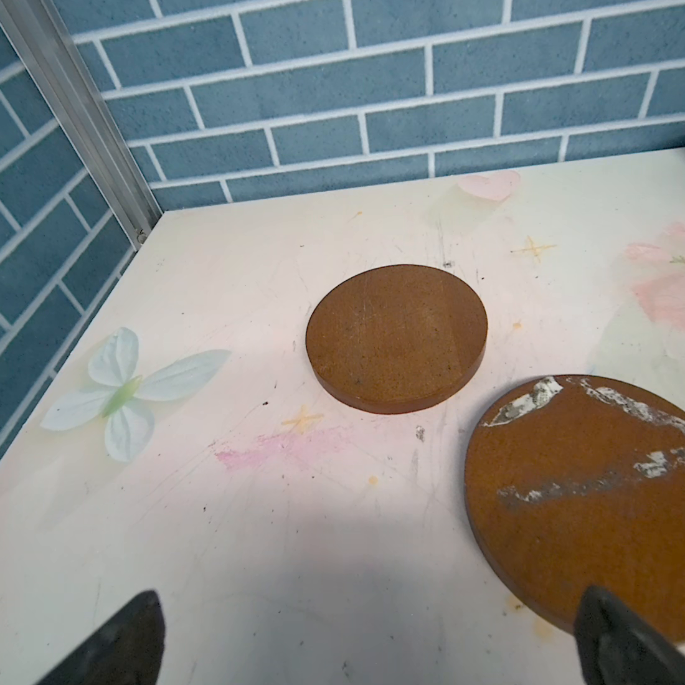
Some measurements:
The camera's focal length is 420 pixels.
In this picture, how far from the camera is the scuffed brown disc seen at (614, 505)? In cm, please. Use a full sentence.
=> The depth of the scuffed brown disc seen at (614, 505) is 17.1 centimeters.
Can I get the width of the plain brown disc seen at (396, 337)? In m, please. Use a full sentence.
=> In reality, the plain brown disc seen at (396, 337) is 0.109 meters wide.
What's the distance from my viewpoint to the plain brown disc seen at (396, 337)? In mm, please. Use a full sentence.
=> From the viewpoint of this photo, the plain brown disc seen at (396, 337) is 252 millimeters away.
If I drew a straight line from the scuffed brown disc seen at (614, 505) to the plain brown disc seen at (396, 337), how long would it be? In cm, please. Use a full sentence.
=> The direct distance between the scuffed brown disc seen at (614, 505) and the plain brown disc seen at (396, 337) works out to 13.5 centimeters.
